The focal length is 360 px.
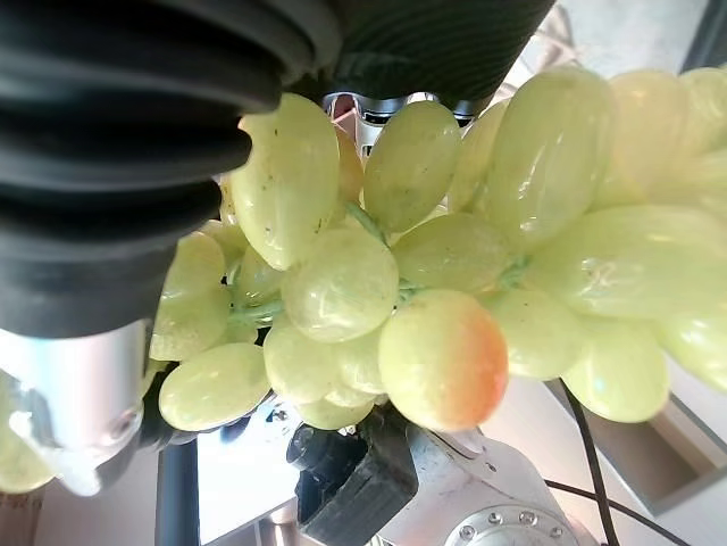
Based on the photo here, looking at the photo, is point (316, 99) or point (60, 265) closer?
point (60, 265)

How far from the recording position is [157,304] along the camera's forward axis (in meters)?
0.07

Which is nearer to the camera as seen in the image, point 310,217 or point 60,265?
point 60,265

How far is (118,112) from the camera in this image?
0.05 meters

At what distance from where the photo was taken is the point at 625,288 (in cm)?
7.3

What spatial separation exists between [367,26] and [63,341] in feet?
0.25

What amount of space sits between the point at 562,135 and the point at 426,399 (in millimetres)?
59

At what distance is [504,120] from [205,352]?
0.09 metres

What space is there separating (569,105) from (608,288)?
0.04 meters

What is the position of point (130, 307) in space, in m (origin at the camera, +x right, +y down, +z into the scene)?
(-0.036, 0.002, 0.060)

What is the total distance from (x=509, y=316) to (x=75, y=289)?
84mm

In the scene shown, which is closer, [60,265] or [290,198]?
[60,265]

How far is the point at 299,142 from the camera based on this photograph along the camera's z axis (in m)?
0.07

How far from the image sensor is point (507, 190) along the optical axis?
78mm

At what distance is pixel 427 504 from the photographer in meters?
0.16

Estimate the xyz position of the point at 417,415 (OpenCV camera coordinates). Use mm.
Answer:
(14, 24, 71)

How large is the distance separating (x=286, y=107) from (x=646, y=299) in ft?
0.27

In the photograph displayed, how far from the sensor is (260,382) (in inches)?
3.95

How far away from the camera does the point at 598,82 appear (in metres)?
0.07

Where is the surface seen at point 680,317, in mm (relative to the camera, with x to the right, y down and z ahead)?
(67, 4, 72)

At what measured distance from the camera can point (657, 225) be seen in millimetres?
71
